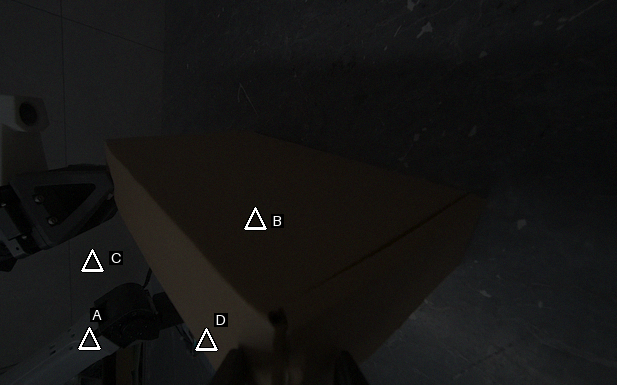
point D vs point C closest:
point D
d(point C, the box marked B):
29.9 inches
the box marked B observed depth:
4.8 inches
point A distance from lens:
15.2 inches
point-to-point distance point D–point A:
17.3 inches
